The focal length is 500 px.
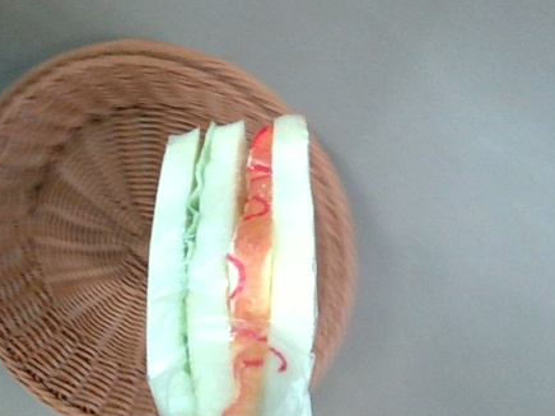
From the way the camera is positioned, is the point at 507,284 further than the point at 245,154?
Yes

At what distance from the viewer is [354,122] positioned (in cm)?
36.4

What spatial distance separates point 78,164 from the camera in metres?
0.379

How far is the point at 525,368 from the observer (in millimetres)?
380

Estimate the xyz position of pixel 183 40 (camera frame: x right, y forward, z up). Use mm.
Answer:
(-68, 368, 121)

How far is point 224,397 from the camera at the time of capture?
11.9 centimetres

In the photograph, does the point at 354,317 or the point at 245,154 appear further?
the point at 354,317

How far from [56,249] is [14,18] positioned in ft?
0.581

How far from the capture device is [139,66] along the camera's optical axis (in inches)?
12.68

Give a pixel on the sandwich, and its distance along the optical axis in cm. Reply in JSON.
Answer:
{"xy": [229, 349], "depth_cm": 12.5}

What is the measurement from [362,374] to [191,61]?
0.271m

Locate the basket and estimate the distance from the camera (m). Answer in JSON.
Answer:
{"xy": [50, 258], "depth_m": 0.394}

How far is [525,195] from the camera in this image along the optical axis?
0.359m

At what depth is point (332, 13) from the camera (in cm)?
35.4

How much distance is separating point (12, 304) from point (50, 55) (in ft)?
0.640

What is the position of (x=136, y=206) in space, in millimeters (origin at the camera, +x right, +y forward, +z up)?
(-108, 377, 1)

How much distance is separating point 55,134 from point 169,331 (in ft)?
0.940

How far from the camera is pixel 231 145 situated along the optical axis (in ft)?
0.541

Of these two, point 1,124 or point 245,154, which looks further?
point 1,124
